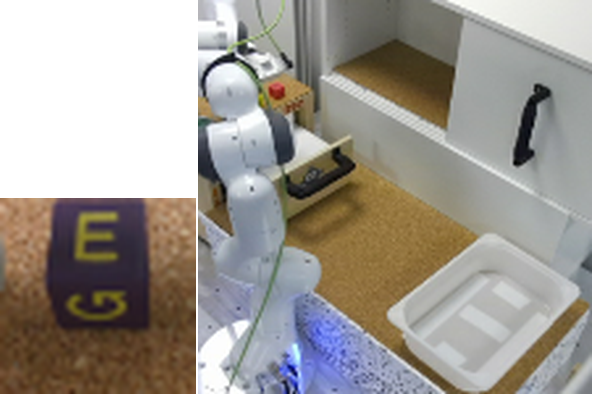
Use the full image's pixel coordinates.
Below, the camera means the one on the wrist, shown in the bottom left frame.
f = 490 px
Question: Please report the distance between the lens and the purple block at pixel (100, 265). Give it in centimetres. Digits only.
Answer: 16.2

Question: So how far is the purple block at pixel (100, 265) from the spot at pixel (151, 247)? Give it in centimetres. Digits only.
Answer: 4.8

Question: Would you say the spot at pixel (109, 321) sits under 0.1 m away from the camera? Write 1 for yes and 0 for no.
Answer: 0

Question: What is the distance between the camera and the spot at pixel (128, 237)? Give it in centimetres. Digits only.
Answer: 16.5

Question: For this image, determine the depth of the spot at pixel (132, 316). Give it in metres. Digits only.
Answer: 0.180

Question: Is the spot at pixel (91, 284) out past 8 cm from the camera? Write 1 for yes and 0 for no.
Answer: 1

